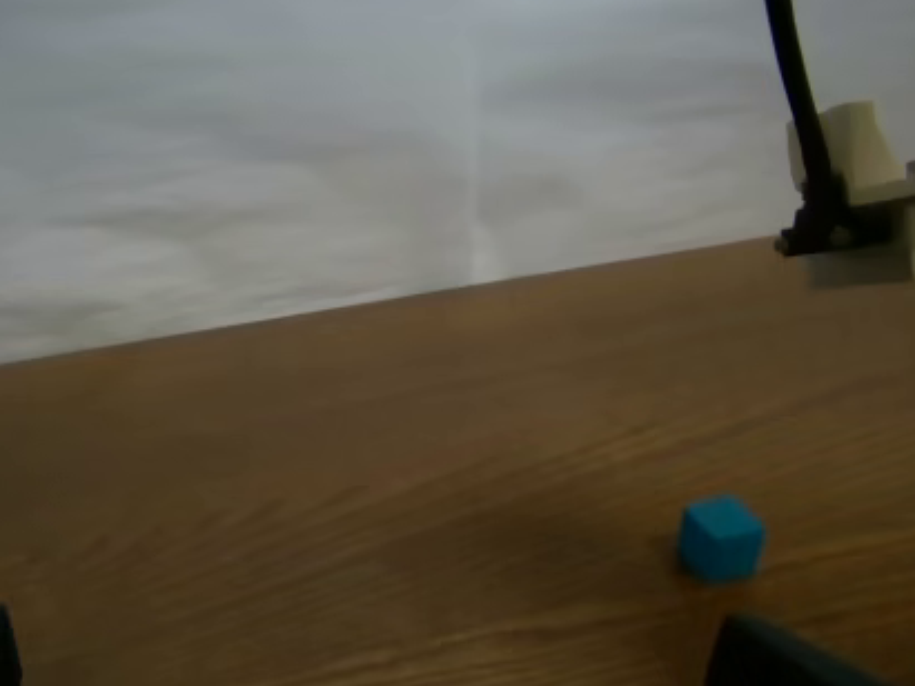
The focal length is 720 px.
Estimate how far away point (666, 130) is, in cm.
64.9
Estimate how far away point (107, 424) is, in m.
0.51
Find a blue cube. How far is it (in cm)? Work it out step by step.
Location: (722, 540)
Endpoints: (721, 495), (721, 582)
Apparent span = 582 - 495 = 87 px
Actual span ≈ 4.0 cm
Distance = focal length × actual span / apparent span = 720 × 4.0 / 87 = 33.1 cm
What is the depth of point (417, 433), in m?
0.47
